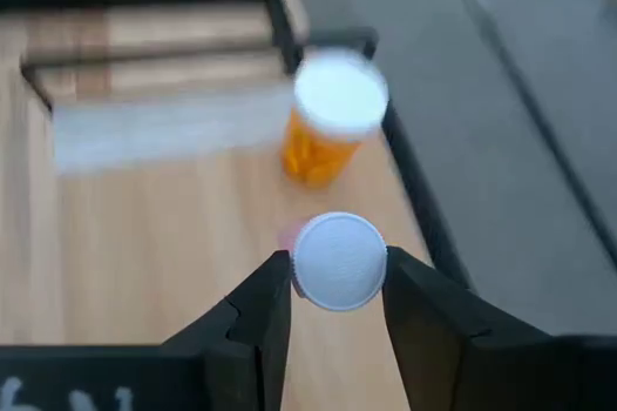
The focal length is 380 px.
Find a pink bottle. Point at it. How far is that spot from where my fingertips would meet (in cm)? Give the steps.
Where the fingertips would meet: pixel (333, 266), depth ≈ 10.9 cm
Pink bottle: pixel (338, 261), depth ≈ 9.9 cm
Forward = object depth - fingertip depth = 9.9 - 10.9 = -1.0 cm
Right of the fingertips ≈ 0.0 cm
Down from the fingertips ≈ -0.3 cm
Straight-line distance = √(forward² + right² + down²) = √((-1.0)² + 0.0² + (-0.3)²) = 1.0 cm
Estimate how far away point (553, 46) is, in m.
1.858
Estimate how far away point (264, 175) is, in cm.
22.3
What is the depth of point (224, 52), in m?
0.435
